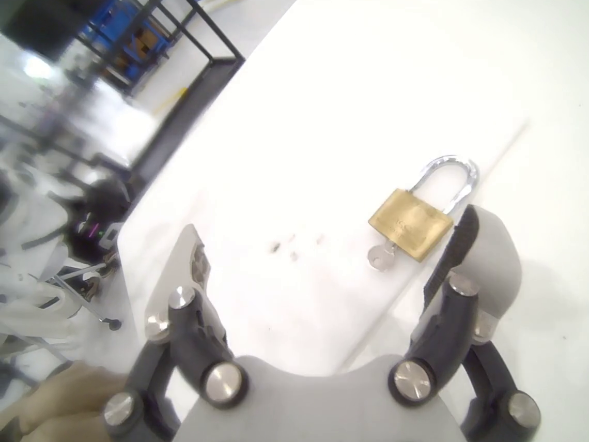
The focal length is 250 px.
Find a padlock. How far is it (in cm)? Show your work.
Pixel: (409, 223)
Edge pixels: (372, 266), (468, 159)
Span in the image = √((468 − 372)² + (266 − 159)²) = 144 px
Physical span ≈ 10.3 cm
Distance from the camera = focal length × physical span ÷ span in the image = 250 × 10.3 ÷ 144 = 17.9 cm
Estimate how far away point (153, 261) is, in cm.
34.2
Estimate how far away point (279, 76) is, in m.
0.371
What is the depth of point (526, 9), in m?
0.201
